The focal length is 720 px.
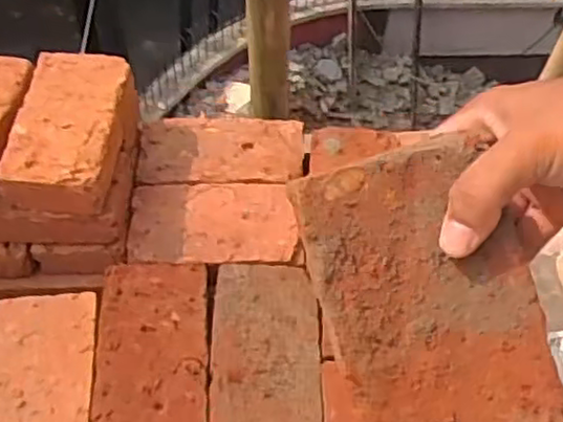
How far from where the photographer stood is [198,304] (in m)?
0.720

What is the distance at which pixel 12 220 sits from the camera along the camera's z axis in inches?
28.97

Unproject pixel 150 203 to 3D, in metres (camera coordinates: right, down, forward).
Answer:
(-0.144, -0.008, 0.797)

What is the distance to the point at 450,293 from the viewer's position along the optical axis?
1.097 feet

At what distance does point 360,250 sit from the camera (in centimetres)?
33.1

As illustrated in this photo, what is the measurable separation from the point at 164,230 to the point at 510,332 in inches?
19.75

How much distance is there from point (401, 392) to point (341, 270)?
2.55 inches

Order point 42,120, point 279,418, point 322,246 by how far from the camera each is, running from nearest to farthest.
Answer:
point 322,246 < point 279,418 < point 42,120

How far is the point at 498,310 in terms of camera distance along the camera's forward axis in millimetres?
335

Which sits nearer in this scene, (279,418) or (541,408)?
(541,408)

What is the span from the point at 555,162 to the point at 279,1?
914 mm

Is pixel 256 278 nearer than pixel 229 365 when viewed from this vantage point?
No

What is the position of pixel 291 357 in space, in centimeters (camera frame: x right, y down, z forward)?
(1.0, 14.1, 68.9)

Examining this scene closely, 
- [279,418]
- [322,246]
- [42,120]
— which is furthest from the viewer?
[42,120]

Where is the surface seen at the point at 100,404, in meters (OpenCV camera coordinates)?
(-0.162, 0.173, 0.649)

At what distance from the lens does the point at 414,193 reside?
1.084ft

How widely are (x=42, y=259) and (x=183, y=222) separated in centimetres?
15.4

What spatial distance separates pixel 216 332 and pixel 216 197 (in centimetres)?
16.9

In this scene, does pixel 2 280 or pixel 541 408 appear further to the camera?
pixel 2 280

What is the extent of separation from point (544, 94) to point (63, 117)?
0.543 metres

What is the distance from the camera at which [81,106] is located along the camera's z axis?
754 millimetres

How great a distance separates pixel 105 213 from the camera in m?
0.734

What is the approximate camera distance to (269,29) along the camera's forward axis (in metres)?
1.164
